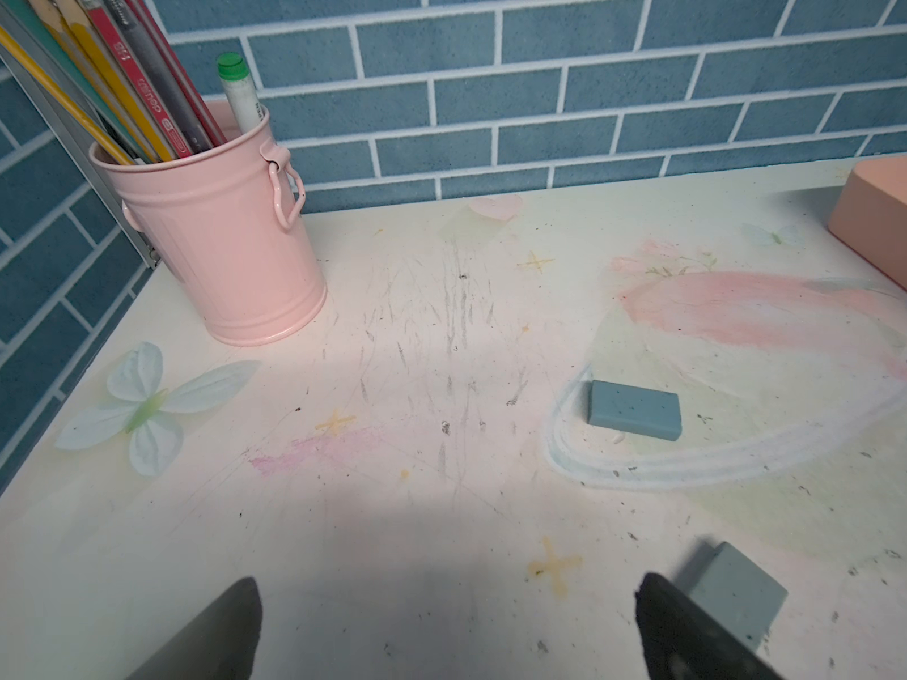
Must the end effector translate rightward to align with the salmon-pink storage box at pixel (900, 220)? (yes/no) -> yes
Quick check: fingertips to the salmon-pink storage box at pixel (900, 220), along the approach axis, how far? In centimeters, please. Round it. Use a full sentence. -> Along where the gripper points, the separation between its tips and the salmon-pink storage box at pixel (900, 220) is 21 cm.
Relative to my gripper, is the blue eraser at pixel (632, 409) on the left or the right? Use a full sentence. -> To grasp the blue eraser at pixel (632, 409), the jaws have to slide right.
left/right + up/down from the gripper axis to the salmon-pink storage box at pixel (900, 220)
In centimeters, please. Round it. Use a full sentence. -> Aligning the claw with the salmon-pink storage box at pixel (900, 220) in the gripper's frame takes 31 cm right and 5 cm up.
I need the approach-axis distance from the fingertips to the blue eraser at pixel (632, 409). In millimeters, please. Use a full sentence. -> Only counting the approach direction, the blue eraser at pixel (632, 409) is forward of the fingertip plane by 115 mm.
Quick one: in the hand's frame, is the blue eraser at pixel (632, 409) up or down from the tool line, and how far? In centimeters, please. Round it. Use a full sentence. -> In the gripper frame, the vertical correction needed to align with the blue eraser at pixel (632, 409) is 3 cm down.
